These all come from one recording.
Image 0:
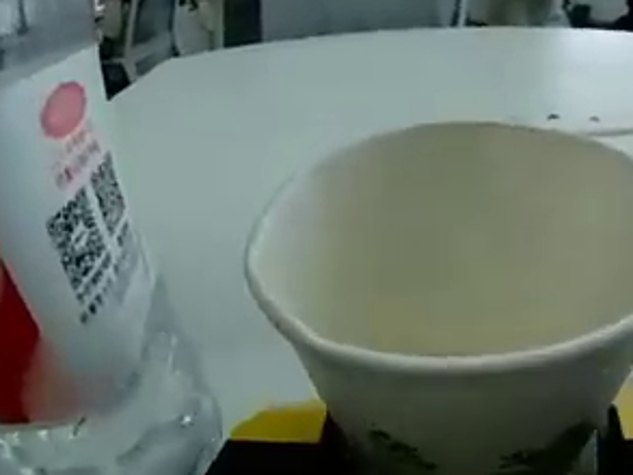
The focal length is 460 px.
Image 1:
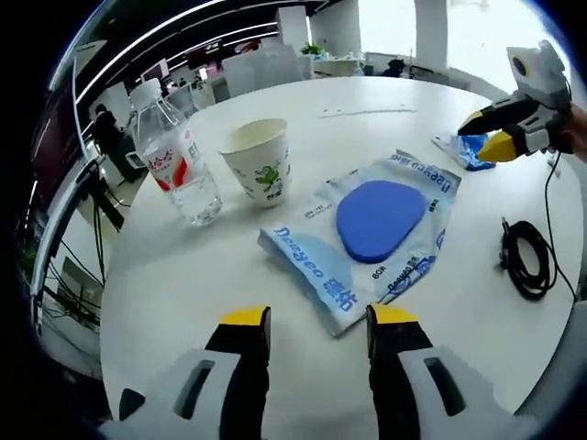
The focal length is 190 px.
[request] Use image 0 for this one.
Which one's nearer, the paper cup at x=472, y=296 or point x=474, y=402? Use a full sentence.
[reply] In the comparison between the paper cup at x=472, y=296 and point x=474, y=402, the closer to the camera is point x=474, y=402.
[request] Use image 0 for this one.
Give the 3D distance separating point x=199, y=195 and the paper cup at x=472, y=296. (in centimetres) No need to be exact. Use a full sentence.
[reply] The estimated distance from the paper cup at x=472, y=296 to point x=199, y=195 is 21cm.
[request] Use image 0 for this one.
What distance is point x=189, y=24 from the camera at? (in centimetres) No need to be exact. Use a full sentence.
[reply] From where the picture was taken, point x=189, y=24 is about 305cm away.
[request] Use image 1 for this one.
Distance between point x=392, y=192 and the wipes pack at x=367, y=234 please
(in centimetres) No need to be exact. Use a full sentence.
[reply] In the real scene, point x=392, y=192 and the wipes pack at x=367, y=234 are separated by 6cm, point to point.
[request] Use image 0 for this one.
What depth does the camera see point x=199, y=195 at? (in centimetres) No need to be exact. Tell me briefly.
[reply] The distance from the camera to point x=199, y=195 is 27cm.
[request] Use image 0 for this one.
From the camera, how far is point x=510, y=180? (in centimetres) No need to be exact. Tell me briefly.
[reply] From the lens, point x=510, y=180 is about 9cm away.
